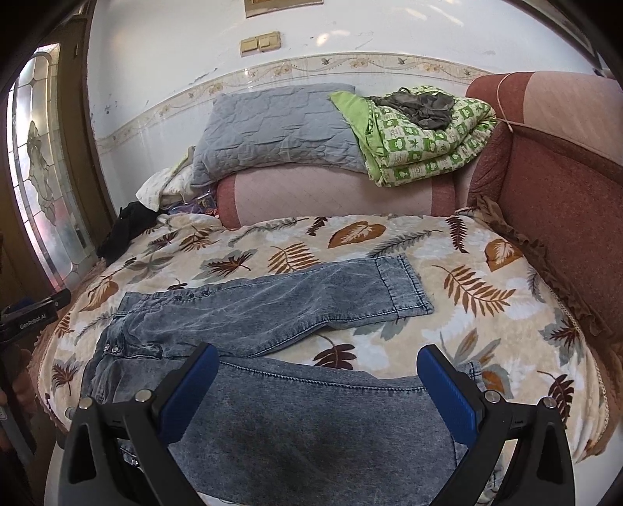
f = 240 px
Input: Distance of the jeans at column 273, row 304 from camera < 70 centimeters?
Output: yep
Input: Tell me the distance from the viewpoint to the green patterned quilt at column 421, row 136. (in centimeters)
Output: about 50 centimeters
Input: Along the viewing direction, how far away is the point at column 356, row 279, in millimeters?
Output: about 436 millimeters
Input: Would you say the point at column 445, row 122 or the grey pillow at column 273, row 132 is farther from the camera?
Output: the grey pillow at column 273, row 132
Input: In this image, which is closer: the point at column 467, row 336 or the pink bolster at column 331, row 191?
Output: the point at column 467, row 336
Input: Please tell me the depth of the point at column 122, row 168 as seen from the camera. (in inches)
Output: about 37 inches
